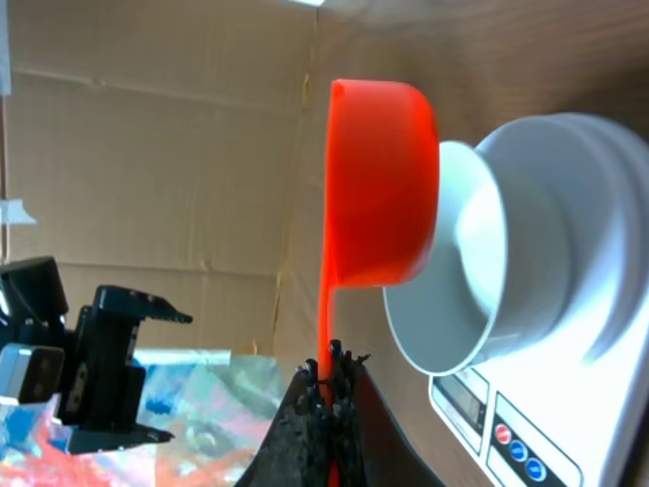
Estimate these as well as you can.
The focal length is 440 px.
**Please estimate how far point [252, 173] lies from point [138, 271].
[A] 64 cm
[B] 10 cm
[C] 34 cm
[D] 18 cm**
C

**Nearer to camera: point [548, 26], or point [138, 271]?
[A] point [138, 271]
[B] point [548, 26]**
B

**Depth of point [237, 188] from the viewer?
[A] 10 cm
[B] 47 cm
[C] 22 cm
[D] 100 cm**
D

